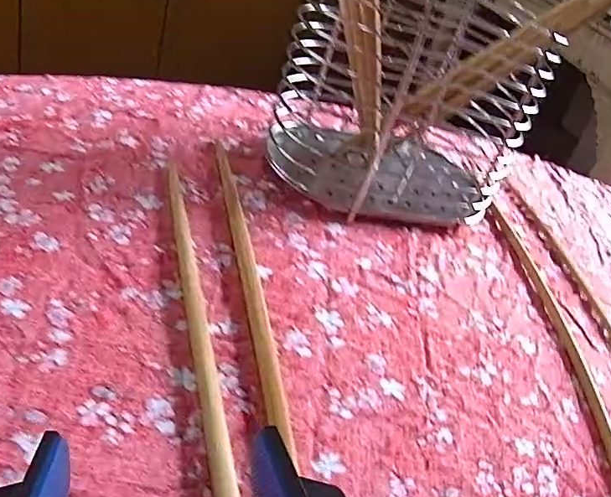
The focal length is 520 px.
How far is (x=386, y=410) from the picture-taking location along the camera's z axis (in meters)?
0.181

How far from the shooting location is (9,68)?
114.0 centimetres

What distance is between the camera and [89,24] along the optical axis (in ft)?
3.781

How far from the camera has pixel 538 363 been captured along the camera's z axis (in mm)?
234

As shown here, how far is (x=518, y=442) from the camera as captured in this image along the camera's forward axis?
19.1cm

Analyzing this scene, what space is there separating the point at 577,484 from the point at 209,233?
0.649 ft

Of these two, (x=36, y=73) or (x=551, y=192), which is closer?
(x=551, y=192)

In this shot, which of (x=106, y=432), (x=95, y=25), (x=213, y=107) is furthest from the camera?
(x=95, y=25)

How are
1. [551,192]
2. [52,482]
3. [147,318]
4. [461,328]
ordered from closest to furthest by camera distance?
1. [52,482]
2. [147,318]
3. [461,328]
4. [551,192]

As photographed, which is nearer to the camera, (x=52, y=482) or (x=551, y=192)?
(x=52, y=482)

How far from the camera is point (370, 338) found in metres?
0.206

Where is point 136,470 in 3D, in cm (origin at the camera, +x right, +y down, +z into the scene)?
(-4.6, 6.3, 13.1)

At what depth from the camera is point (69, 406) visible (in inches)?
5.45

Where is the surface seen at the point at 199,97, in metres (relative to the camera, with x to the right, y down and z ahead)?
(-0.065, -0.101, 0.328)

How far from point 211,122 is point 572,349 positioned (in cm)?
24.2

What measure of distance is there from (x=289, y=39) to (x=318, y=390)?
1.345m

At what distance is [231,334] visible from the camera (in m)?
0.183

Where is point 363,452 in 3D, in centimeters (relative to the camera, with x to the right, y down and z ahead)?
(2.2, 6.7, 16.4)

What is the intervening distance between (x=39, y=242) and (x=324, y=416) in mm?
129

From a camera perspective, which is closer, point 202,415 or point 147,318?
point 202,415

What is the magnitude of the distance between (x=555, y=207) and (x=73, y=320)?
15.09 inches

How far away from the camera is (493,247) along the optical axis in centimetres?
30.2

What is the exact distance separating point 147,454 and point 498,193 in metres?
0.320
